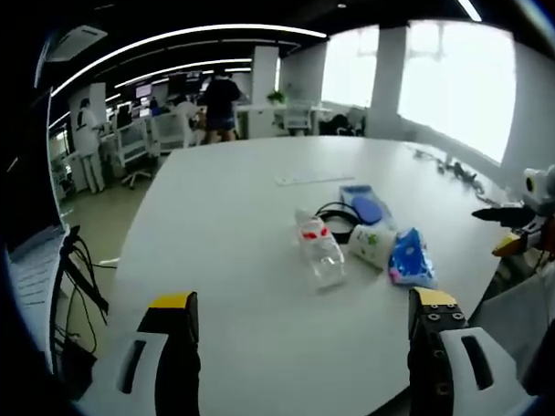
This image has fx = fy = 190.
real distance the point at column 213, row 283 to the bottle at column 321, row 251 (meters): 0.192
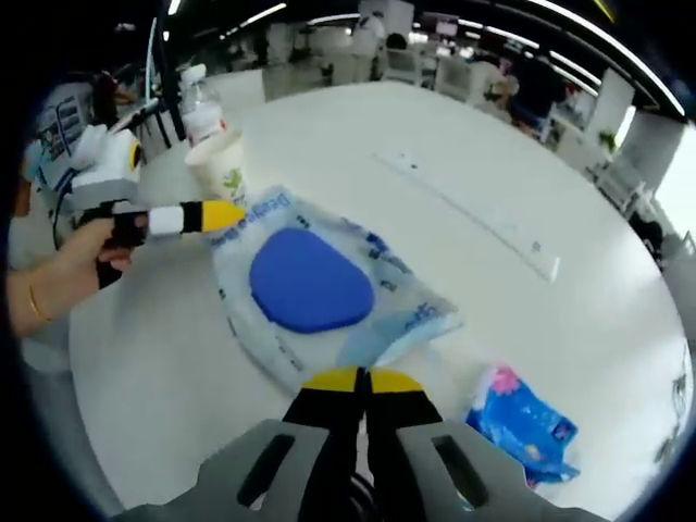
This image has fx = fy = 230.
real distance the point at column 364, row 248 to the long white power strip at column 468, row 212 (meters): 0.148
